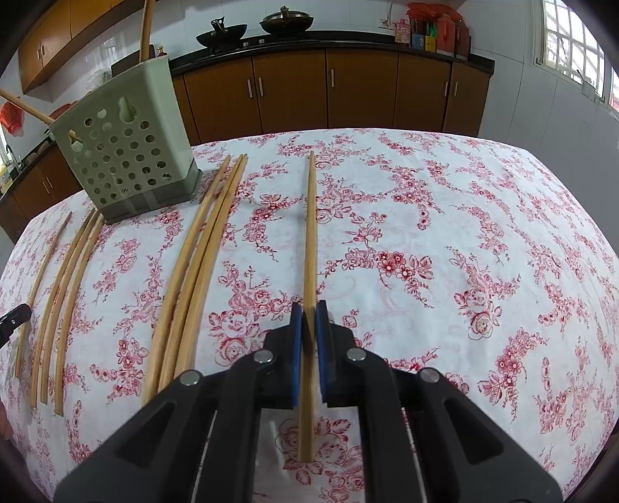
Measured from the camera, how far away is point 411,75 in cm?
100.8

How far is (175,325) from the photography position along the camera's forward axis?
0.410ft

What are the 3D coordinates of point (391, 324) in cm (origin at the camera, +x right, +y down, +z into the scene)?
(4.7, 4.1, 12.5)

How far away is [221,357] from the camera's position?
0.12 meters

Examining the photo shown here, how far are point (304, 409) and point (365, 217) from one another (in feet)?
0.47

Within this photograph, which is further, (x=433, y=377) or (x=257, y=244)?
(x=257, y=244)

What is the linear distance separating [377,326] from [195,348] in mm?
105

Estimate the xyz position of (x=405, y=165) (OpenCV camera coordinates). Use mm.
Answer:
(108, -97, 237)

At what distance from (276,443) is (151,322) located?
4.29 inches

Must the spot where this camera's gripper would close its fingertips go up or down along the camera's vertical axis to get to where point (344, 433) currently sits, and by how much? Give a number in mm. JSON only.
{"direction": "down", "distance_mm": 50}

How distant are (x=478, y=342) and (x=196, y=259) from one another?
0.20 metres

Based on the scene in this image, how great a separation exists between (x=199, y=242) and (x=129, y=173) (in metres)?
0.11

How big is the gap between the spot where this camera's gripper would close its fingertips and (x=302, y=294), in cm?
1.7

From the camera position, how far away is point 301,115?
1.19 metres

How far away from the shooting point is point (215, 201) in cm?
20.8

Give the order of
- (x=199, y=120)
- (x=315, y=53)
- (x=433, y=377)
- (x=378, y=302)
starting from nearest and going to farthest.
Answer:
(x=433, y=377) < (x=378, y=302) < (x=315, y=53) < (x=199, y=120)

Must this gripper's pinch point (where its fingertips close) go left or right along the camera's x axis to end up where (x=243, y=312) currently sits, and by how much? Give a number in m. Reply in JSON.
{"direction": "left", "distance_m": 0.040}

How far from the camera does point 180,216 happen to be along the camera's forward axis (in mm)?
197

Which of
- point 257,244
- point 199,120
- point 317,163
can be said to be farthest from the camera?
point 199,120

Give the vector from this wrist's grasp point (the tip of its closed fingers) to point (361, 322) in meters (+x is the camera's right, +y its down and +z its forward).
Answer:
(0.029, 0.003, -0.002)

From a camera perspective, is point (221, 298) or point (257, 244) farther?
point (257, 244)

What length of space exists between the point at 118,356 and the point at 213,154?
0.850ft

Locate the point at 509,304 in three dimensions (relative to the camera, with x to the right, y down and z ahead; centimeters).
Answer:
(14.3, 3.7, 12.1)

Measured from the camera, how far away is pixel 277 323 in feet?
0.42

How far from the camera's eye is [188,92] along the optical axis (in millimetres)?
954

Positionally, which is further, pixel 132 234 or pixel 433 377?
pixel 132 234

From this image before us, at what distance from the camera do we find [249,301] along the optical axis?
0.456 ft
